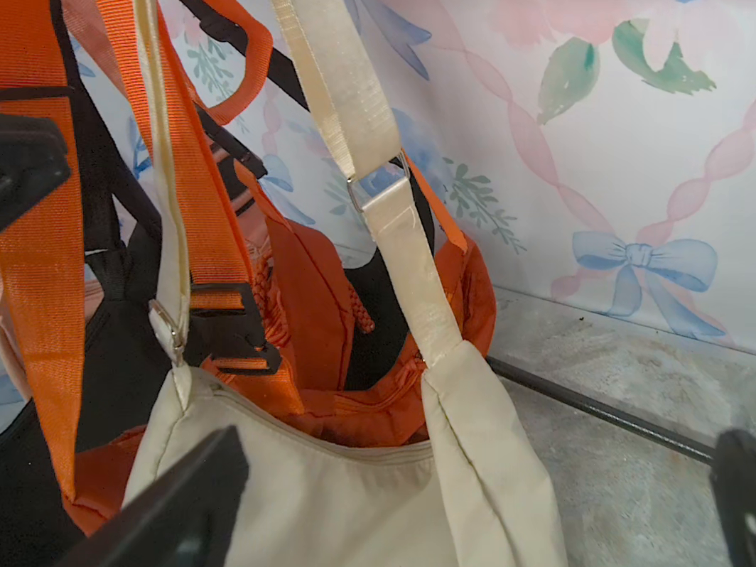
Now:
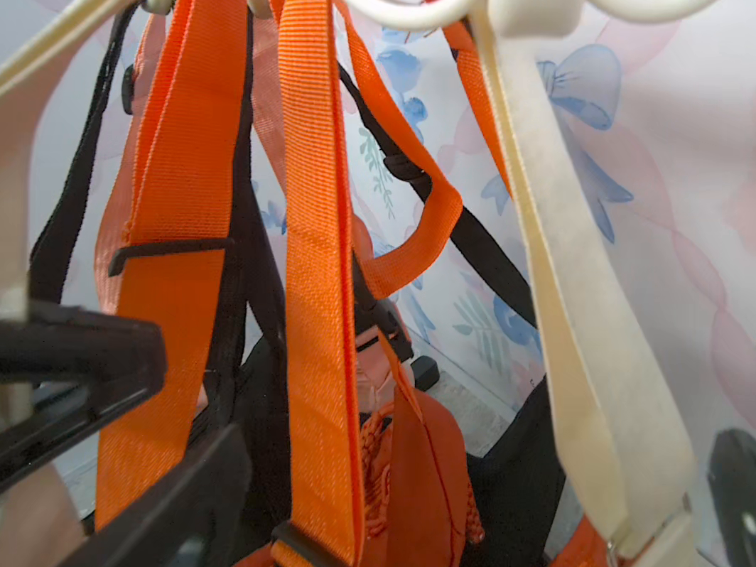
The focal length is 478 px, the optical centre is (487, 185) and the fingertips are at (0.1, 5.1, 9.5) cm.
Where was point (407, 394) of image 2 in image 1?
[275, 217]
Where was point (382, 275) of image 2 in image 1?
[222, 112]
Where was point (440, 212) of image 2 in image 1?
[256, 53]
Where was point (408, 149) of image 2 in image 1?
[217, 5]
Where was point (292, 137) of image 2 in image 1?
out of view
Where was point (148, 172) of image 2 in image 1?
out of view
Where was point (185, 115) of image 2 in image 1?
out of view
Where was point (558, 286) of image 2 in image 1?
[289, 0]
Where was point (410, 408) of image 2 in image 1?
[281, 226]
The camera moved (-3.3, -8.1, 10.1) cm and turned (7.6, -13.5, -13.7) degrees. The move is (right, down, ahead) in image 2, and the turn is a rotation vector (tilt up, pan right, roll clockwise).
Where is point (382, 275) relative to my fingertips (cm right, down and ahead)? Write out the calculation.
Match in image 1: (222, 112)
Lens distortion: small, but non-square pixels can throw off triangulation
Depth by eye ≈ 25.5 cm
Right of the camera ≈ -5.6 cm
Down from the camera ≈ 4.5 cm
From the fingertips = (right, down, depth) - fingertips = (-5.6, 4.5, 25.5) - (0.1, 5.1, 9.5) = (-5.7, -0.6, 16.0) cm
Between the fingers? no
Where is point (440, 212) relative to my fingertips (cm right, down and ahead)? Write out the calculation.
Match in image 1: (256, 53)
Lens distortion: small, but non-square pixels can throw off triangulation
Depth by eye ≈ 26.8 cm
Right of the camera = (x - centre x) * depth / focal length = (440 - 487) * 26.8 / 478 = -2.6 cm
Down from the camera = (y - centre y) * depth / focal length = (212 - 185) * 26.8 / 478 = 1.5 cm
From the fingertips = (right, down, depth) - fingertips = (-2.6, 1.5, 26.8) - (0.1, 5.1, 9.5) = (-2.7, -3.6, 17.3) cm
Between the fingers? no
